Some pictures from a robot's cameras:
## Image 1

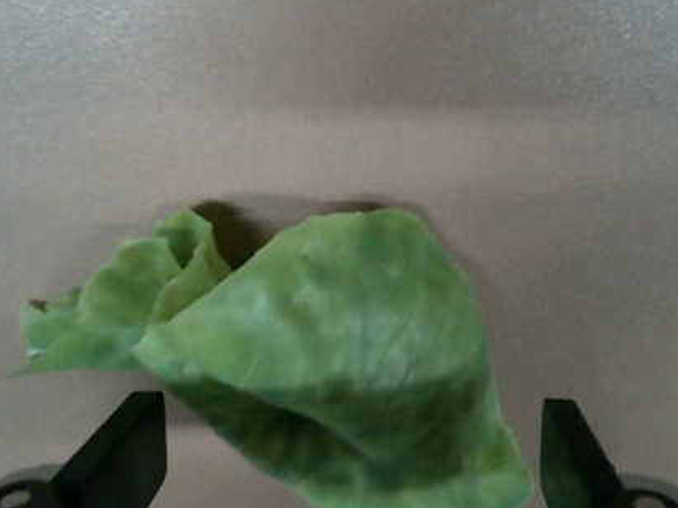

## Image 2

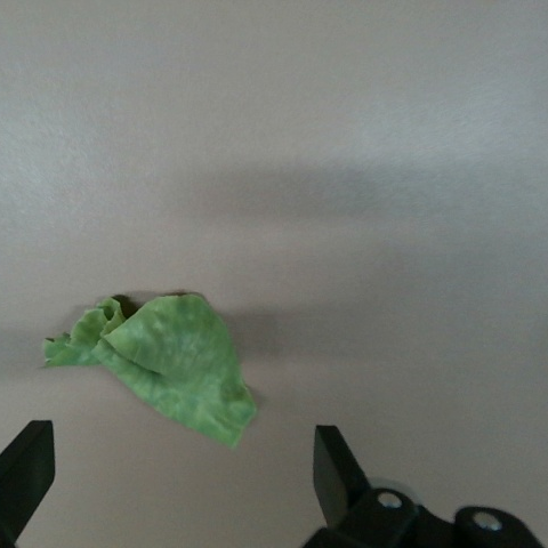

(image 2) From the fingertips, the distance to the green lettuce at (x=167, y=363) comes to 0.09 meters.
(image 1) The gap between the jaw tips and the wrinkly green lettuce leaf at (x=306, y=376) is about 0.04 meters.
